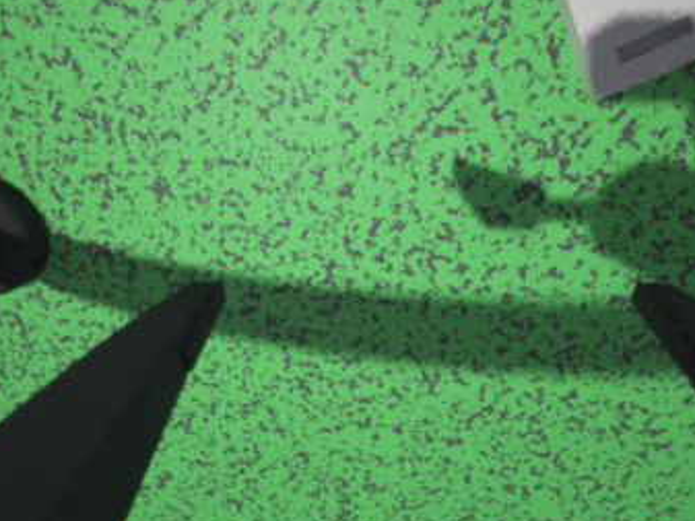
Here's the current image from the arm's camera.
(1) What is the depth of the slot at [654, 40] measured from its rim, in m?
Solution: 0.011 m
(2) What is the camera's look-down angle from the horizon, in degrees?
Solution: 64°
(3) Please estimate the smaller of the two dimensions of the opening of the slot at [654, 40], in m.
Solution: 0.009 m
